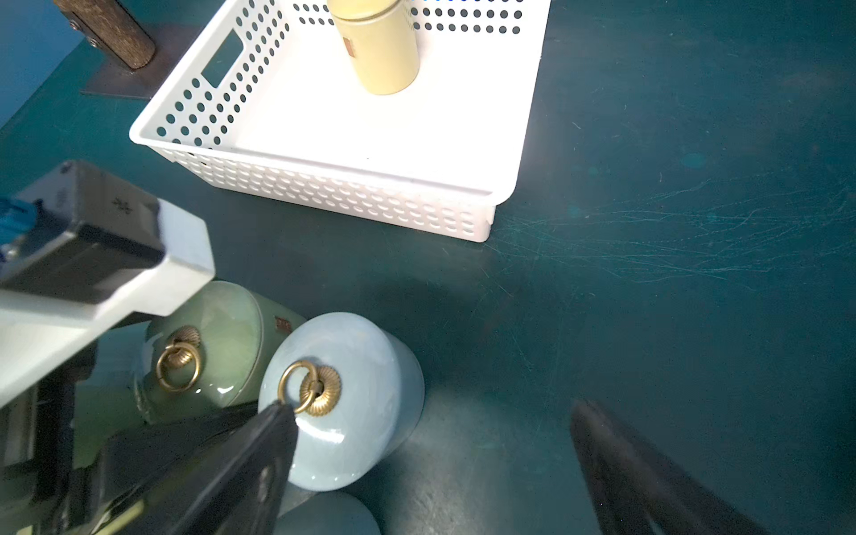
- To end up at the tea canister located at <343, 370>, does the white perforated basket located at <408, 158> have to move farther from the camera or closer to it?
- closer
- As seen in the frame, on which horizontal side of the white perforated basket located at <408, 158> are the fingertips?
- right
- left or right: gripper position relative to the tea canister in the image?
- right
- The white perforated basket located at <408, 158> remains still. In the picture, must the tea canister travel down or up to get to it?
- up
